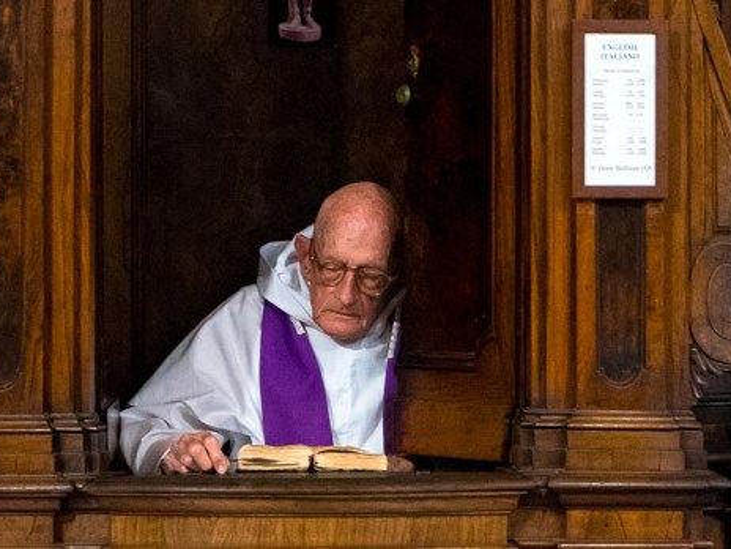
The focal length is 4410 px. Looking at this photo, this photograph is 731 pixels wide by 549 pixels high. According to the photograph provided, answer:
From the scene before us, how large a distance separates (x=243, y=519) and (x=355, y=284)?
78.8 inches

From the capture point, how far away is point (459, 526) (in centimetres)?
940

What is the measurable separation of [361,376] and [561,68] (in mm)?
1943

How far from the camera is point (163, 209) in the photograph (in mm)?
12249

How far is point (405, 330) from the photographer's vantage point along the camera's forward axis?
10.8m

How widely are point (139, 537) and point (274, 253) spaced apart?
2.49m

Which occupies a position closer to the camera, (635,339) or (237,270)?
(635,339)

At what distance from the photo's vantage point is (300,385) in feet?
37.3

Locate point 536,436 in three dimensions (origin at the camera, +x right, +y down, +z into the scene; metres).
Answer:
(0.37, 0.35, 9.54)

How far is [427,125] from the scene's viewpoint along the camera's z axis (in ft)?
34.9

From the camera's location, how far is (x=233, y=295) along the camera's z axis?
463 inches

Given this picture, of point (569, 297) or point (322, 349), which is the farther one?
point (322, 349)

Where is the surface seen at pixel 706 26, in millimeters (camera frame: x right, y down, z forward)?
(748, -544, 9664)

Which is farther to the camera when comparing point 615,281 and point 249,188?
point 249,188

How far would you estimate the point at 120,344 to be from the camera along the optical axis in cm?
1077

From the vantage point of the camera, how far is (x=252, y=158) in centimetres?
1253

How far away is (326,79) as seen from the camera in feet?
41.8

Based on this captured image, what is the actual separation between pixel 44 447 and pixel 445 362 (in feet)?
4.35

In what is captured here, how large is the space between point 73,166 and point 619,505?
1.38 meters

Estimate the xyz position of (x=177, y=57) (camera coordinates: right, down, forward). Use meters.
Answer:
(-0.53, -0.60, 12.31)

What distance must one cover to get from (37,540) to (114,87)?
1.64 metres
